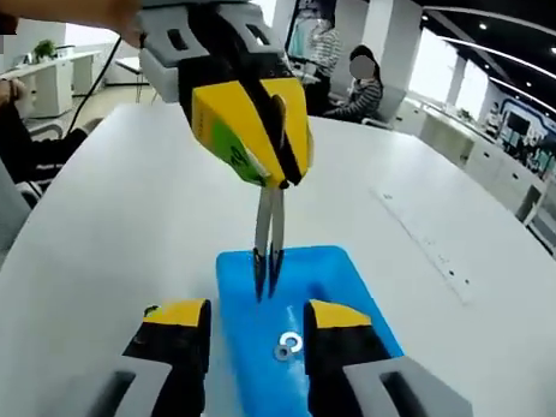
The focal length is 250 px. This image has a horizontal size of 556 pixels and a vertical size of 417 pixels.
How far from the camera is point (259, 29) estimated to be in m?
0.12

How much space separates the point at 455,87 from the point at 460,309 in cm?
654.2

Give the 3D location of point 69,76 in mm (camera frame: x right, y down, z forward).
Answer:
(-2749, -1697, 2145)

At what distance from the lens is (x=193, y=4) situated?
0.362 ft

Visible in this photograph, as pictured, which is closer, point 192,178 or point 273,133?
point 273,133

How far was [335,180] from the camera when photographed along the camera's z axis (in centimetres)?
46.9

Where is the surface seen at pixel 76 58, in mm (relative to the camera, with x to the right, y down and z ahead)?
(-2765, -2024, 2188)

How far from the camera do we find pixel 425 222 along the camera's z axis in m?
0.41

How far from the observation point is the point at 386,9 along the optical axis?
289.0 centimetres

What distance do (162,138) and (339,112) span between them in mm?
1826

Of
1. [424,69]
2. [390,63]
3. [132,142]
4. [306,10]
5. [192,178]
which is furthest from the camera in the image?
[424,69]

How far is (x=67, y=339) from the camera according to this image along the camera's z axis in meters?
0.14

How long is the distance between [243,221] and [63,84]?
3490mm

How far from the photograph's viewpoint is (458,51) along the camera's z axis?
3.93 meters

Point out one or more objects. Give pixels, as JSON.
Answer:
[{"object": "tweezers", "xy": [263, 228]}]

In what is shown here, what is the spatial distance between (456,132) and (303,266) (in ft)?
10.78

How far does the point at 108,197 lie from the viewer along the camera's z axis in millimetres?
294

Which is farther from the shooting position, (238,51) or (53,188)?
(53,188)
